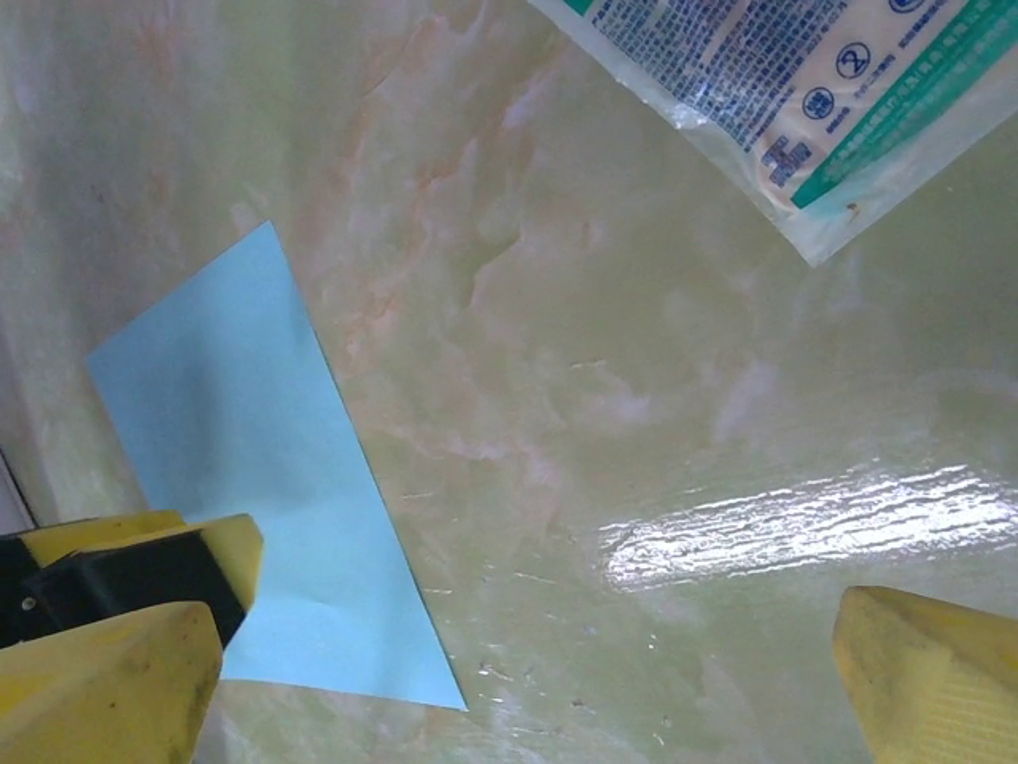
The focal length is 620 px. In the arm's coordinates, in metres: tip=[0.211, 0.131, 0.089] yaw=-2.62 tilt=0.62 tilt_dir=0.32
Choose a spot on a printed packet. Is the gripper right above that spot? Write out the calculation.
Printed packet: pixel (796, 96)
Going straight down, the gripper lands at: (703, 446)
Offset right in the image ≈ 0.015 m
Offset up in the image ≈ 0.077 m
Image right, in the arm's axes = (cos(yaw), sin(yaw)) = (cos(-2.62), sin(-2.62)) = (-0.867, -0.498)
Image up, in the arm's axes = (-sin(yaw), cos(yaw)) = (0.498, -0.867)
Move = offset right × image right + offset up × image up = 0.015 × (-0.867, -0.498) + 0.077 × (0.498, -0.867) = (0.025, -0.074) m
Goal = tip + move = (0.211, 0.131) + (0.025, -0.074) = (0.236, 0.057) m
Length of the move = √(0.025² + (-0.074)²) = 0.078 m
Lined up (within 0.02 m)? 0.078 ≥ 0.02, so no
